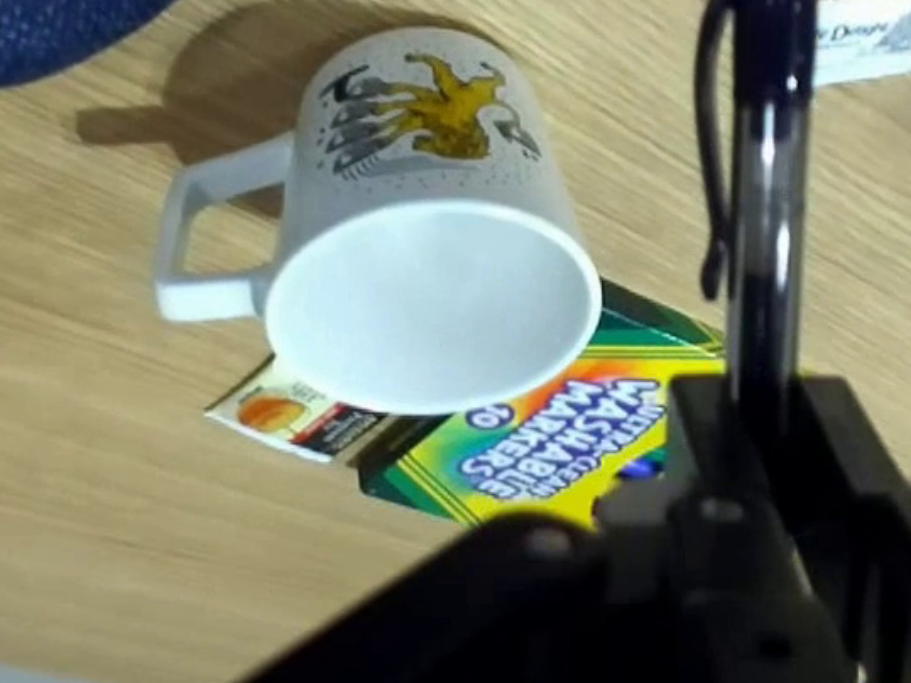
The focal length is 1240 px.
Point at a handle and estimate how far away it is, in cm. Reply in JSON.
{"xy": [201, 296], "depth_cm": 37.5}
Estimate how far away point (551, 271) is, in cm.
35.4
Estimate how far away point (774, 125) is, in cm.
14.8
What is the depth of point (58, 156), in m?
0.41
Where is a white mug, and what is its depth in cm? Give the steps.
Pixel: (426, 291)
Edges: (307, 89), (421, 413)
Apparent size = √((421 − 307)² + (413 − 89)²) = 343 px
True size ≈ 10.5 cm
Distance = focal length × true size / apparent size = 1240 × 10.5 / 343 = 38.0 cm
